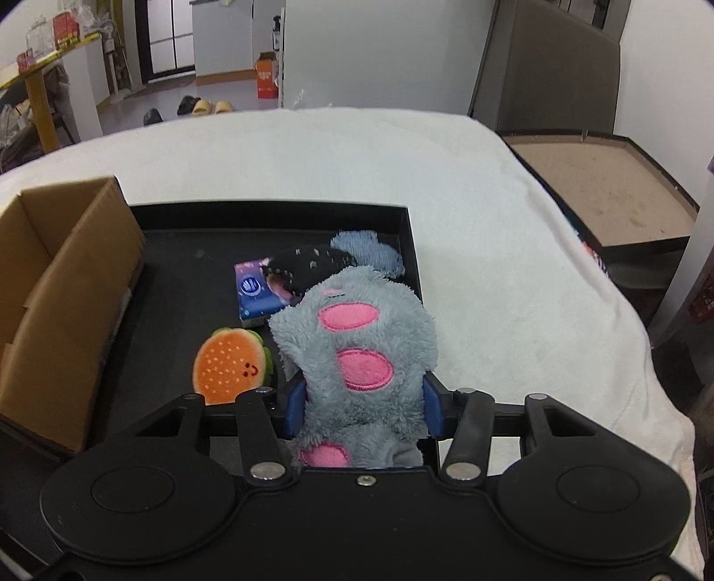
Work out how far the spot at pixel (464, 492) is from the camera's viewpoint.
0.051 metres
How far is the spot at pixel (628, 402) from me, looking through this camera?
0.206 metres
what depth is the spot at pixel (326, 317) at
0.127 metres
